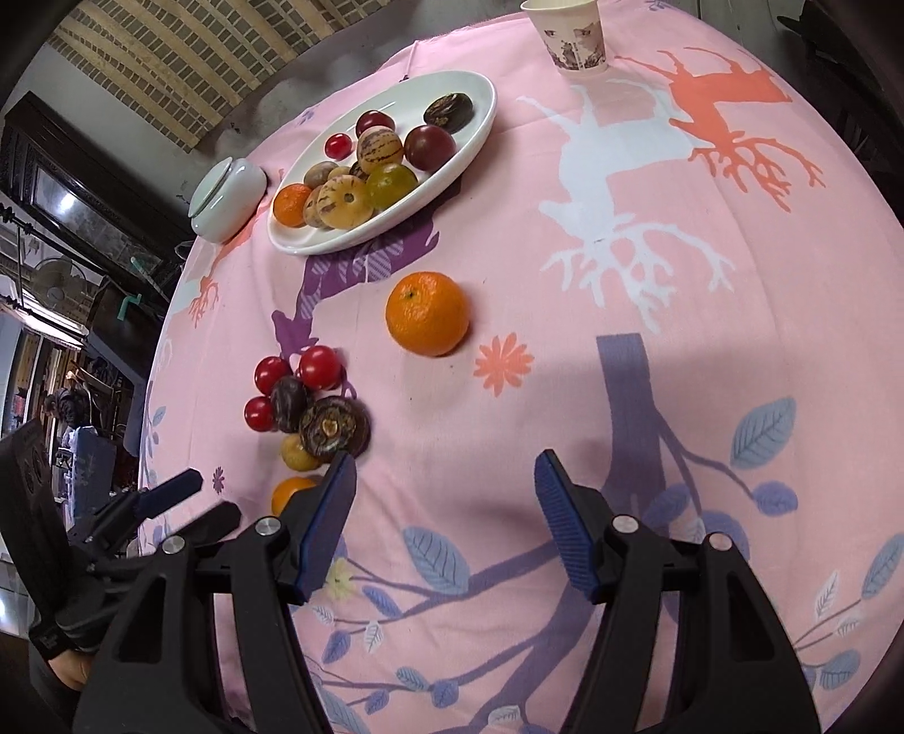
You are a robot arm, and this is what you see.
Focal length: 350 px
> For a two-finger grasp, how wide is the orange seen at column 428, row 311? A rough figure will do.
Roughly 2 inches.
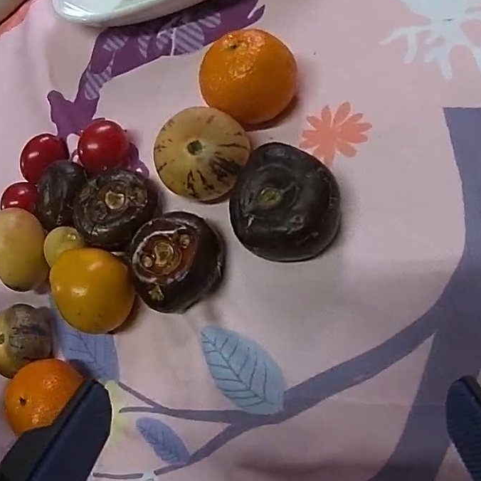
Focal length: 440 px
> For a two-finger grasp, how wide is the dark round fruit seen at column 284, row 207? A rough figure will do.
Roughly 2 inches.
